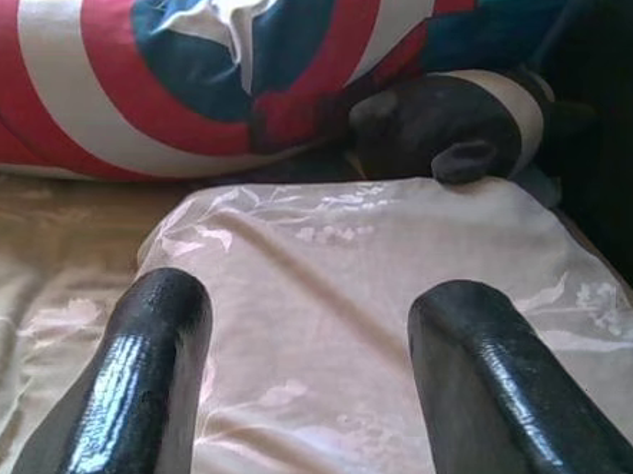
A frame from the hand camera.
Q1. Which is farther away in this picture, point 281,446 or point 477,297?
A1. point 281,446

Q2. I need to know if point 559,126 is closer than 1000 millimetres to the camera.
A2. Yes.

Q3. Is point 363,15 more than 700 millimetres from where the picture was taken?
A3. No.

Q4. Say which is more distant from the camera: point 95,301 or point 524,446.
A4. point 95,301

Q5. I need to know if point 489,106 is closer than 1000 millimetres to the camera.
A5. Yes.

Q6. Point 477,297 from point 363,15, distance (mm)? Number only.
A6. 553

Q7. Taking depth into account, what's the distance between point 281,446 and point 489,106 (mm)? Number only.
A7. 419

